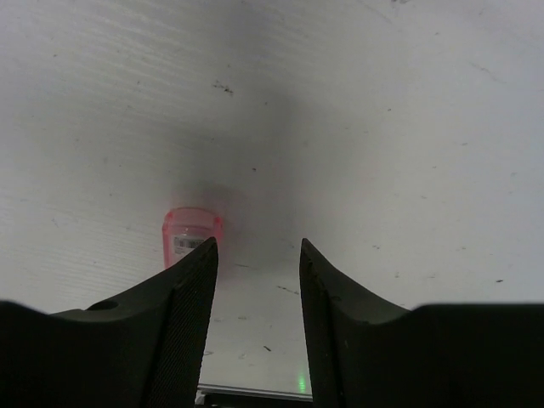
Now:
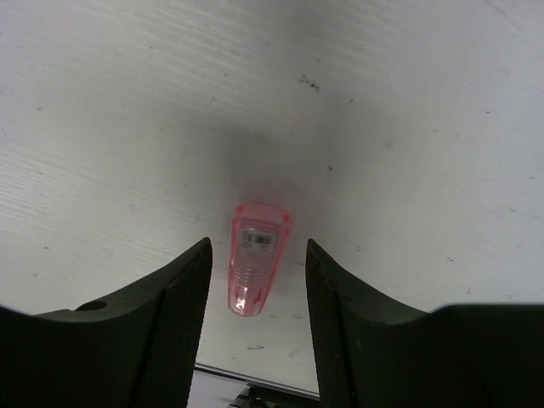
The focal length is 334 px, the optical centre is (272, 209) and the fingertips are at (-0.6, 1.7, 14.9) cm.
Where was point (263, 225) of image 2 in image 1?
[195, 230]
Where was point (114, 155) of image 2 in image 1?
[28, 168]
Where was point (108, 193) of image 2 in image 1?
[26, 209]
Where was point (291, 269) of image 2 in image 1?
[230, 271]
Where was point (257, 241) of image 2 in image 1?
[190, 246]
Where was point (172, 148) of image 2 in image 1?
[91, 158]
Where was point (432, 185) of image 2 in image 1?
[350, 180]
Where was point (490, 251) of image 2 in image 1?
[408, 236]
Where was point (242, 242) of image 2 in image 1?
[175, 249]
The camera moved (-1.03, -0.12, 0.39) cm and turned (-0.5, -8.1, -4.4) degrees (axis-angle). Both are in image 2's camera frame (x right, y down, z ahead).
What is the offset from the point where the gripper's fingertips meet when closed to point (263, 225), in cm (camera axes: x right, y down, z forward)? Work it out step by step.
In image 1: (195, 230)
Lens distortion: small
Corrected for the turn = (195, 230) rotated by (0.5, 8.1, 4.4) degrees = (242, 223)
Disparity in x = 242 - 263 = -21 px
Pixels from centre = 242 - 272 = -30 px
Depth = (focal length · move right - pixels from centre · move ahead) / disparity = (334 · (-1.03) - (-30) · 0.39) / (-21) = (-344.02 - (-11.7)) / (-21) = -332.32 / (-21) = 15.8 cm
Right of the camera = (x - centre x) · depth / focal length = (263 - 272) · 15.8 / 334 = -0.4 cm
Down from the camera = (y - centre y) · depth / focal length = (225 - 209) · 15.8 / 334 = 0.8 cm
From the fingertips = (right, down, depth) - fingertips = (-0.4, 0.8, 15.8) - (-0.6, 1.7, 14.9) = (0.2, -0.9, 0.9) cm
Between the fingers? maybe
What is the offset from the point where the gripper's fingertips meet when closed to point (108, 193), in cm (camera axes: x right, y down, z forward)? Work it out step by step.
In image 1: (26, 209)
Lens distortion: small, but the shift is too small to rely on once the turn is undone
Depth by eye ≈ 15.8 cm
Right of the camera = (x - centre x) · depth / focal length = (108 - 272) · 15.8 / 334 = -7.8 cm
Down from the camera = (y - centre y) · depth / focal length = (193 - 209) · 15.8 / 334 = -0.8 cm
From the fingertips = (right, down, depth) - fingertips = (-7.8, -0.8, 15.8) - (-0.6, 1.7, 14.9) = (-7.2, -2.5, 0.9) cm
Between the fingers? no
